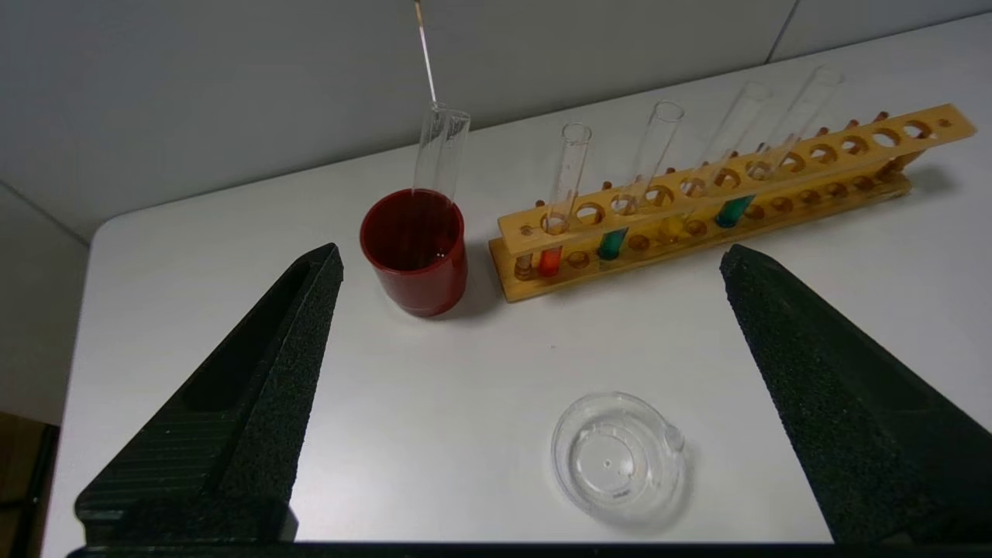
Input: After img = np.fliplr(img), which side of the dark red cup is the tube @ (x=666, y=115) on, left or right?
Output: Left
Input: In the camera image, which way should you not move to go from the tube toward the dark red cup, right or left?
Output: Right
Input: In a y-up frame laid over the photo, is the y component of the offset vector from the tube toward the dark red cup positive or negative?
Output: Negative
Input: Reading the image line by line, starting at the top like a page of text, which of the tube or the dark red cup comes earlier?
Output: The tube
